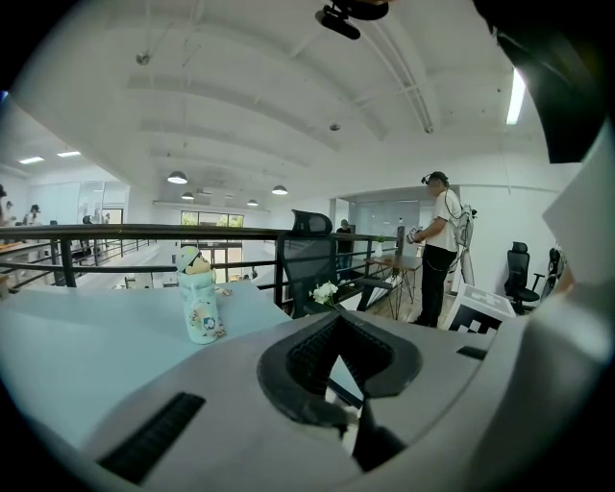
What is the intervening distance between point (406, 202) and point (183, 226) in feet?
16.939

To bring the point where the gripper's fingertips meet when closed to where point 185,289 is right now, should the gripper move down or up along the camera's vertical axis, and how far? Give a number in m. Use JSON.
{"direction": "down", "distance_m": 0.043}

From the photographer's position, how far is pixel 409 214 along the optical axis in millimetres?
3804

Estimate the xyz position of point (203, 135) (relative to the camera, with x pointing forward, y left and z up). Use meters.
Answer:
(3.021, 2.831, 2.964)

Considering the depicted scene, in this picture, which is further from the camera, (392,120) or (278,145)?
(278,145)

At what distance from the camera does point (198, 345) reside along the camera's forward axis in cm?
24.3

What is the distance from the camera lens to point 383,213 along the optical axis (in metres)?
4.338

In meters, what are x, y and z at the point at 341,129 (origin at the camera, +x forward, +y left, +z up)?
(3.182, -0.995, 2.958)

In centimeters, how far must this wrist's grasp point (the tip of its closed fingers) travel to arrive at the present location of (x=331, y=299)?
86.5

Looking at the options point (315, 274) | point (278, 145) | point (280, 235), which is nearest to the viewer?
point (280, 235)

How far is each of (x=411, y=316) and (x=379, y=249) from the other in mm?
1121

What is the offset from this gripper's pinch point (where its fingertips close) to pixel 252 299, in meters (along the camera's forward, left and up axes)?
(0.414, 0.210, -0.175)

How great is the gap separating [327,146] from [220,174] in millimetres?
4200

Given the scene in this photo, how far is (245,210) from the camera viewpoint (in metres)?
6.189

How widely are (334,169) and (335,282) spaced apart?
448.5 centimetres

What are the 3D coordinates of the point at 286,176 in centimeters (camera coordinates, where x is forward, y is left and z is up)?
(592.9, 74.2, 281.9)

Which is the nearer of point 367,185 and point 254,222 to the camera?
point 367,185

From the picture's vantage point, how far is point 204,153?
12.307 ft

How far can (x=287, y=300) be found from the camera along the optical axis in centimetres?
116.8

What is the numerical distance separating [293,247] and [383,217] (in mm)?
4463

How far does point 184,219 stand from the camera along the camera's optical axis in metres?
4.950

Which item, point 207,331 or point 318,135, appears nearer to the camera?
point 207,331

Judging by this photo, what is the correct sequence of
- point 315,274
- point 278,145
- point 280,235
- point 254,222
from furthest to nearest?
point 254,222 → point 278,145 → point 315,274 → point 280,235

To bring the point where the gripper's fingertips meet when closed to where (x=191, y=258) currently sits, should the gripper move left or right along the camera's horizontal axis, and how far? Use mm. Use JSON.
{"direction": "left", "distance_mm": 230}

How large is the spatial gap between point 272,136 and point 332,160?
6.904ft

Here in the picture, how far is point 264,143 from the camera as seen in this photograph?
3.875m

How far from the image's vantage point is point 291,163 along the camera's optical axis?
5.011m
